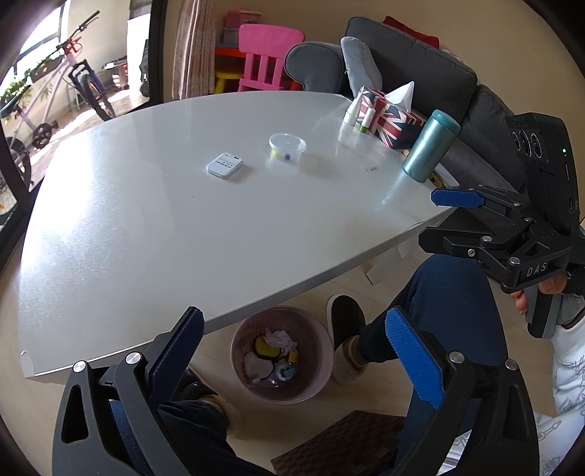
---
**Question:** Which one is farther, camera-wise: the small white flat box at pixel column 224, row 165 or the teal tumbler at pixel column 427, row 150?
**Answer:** Probably the teal tumbler.

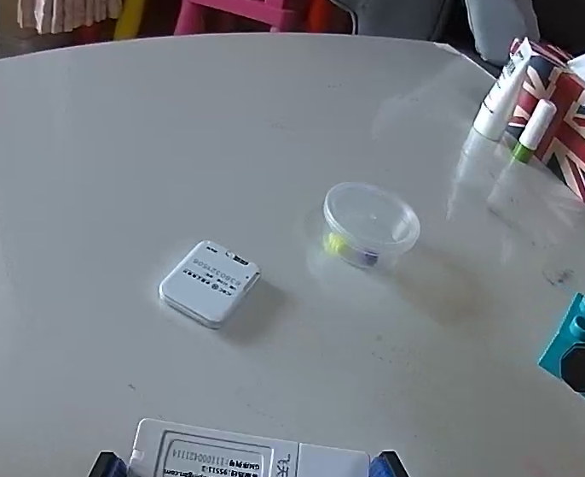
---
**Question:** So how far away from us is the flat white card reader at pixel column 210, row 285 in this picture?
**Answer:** Roughly 0.27 m from the viewpoint.

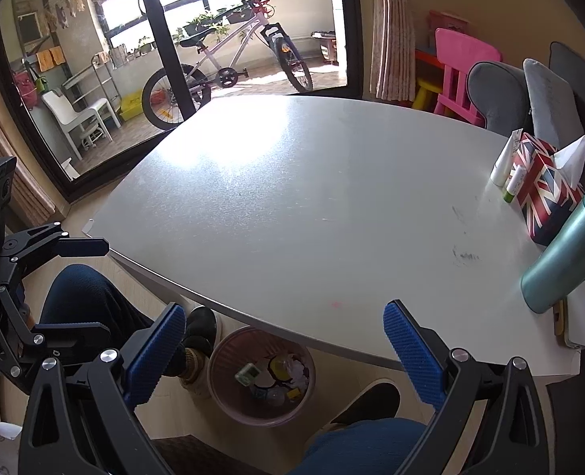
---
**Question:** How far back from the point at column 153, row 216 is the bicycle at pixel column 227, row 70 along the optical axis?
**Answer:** It's 0.95 m farther away.

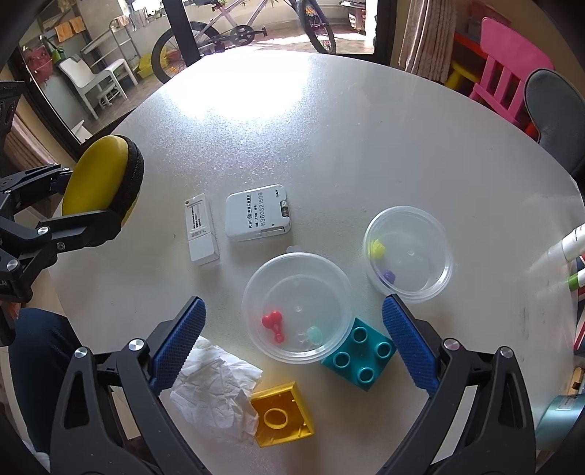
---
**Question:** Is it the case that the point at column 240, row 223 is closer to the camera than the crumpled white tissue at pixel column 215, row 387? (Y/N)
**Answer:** N

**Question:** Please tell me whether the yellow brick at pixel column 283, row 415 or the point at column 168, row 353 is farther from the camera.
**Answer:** The yellow brick at pixel column 283, row 415 is further away.

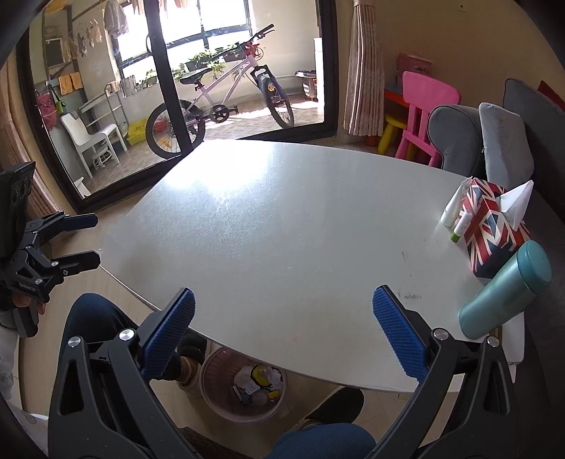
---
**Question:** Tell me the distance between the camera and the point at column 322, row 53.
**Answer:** Maybe 1.10 m.

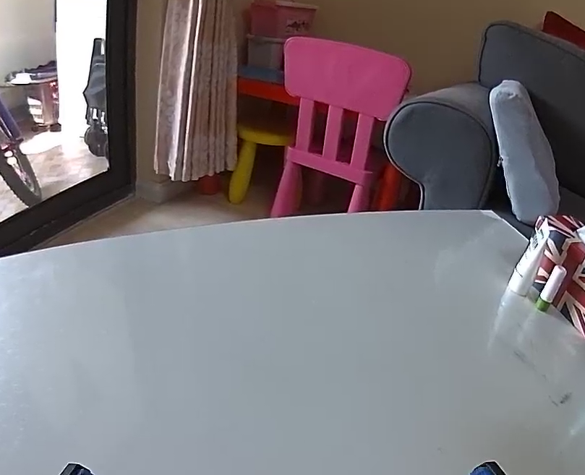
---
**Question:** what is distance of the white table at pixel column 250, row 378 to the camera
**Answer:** Close to 0.38 m.

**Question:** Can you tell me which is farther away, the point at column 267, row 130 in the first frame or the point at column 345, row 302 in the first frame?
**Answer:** The point at column 345, row 302 in the first frame is the more distant one.

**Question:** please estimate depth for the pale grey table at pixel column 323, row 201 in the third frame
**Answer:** 0.32 m, roughly.

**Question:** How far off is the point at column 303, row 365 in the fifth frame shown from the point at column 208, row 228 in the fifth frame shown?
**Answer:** 0.29 m or so.

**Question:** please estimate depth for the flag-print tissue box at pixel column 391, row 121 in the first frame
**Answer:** It's 0.44 m away.

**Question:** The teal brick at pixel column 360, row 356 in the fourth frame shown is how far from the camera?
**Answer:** About 0.10 m from the camera.

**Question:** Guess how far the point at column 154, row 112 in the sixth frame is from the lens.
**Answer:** About 1.46 m.

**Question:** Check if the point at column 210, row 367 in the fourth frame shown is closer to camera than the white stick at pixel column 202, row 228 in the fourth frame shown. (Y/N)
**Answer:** Y

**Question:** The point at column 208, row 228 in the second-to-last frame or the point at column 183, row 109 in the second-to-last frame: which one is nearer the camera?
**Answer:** The point at column 208, row 228 in the second-to-last frame.

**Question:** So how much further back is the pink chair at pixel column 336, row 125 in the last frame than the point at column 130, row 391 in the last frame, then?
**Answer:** About 0.94 m further away.

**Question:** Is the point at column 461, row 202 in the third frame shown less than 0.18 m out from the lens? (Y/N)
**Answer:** N

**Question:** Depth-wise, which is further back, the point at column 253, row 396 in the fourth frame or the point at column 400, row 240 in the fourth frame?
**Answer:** Probably the point at column 400, row 240 in the fourth frame.

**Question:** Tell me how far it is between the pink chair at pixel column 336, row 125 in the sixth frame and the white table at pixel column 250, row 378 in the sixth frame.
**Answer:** Around 1.03 m, point to point.

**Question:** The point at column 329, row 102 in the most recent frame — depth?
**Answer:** It's 1.26 m away.

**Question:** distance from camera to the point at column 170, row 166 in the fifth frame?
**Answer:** The camera is 1.37 m from the point at column 170, row 166 in the fifth frame.

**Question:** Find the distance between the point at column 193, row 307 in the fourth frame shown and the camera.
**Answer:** 0.10 m, roughly.

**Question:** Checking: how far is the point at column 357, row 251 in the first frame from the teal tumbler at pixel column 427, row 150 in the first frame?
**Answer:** Close to 0.28 m.

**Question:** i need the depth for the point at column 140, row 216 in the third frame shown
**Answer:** It's about 0.36 m away.

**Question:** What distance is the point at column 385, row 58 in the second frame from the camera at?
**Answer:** Looks like 0.60 m.

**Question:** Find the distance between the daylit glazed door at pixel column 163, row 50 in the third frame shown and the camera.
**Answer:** It's roughly 0.88 m from the lens.

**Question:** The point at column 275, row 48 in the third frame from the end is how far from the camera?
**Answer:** Maybe 1.35 m.

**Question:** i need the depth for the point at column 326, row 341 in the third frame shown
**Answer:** The camera is 0.21 m from the point at column 326, row 341 in the third frame shown.

